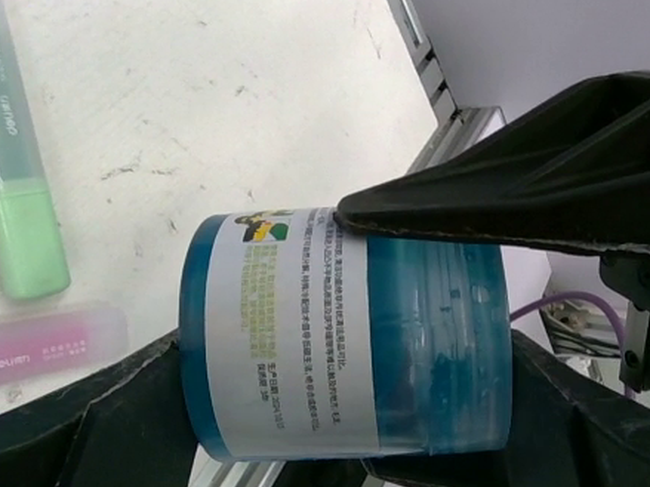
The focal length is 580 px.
Q: Is the gripper to the right or left of the white label in the image?
A: right
Q: Reply with right or left: which side of the blue jar is the white label on in the image?
A: left
